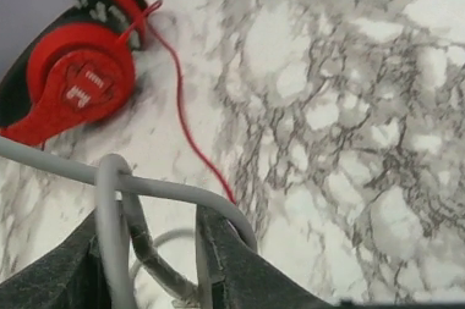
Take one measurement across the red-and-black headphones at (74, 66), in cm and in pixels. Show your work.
Actual span ~ 8.6 cm
Opposite edges: (35, 39), (125, 101)
Apparent span = sqrt((125 - 35)**2 + (101 - 39)**2) = 109 px
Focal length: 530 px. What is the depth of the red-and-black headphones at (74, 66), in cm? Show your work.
Distance from the camera = focal length * actual span / apparent span = 530 * 8.6 / 109 = 41.8 cm
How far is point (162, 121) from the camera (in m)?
0.418
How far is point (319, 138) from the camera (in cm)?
31.8
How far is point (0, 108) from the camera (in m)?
0.531
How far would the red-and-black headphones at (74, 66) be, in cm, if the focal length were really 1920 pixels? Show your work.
Distance from the camera = focal length * actual span / apparent span = 1920 * 8.6 / 109 = 151.5 cm
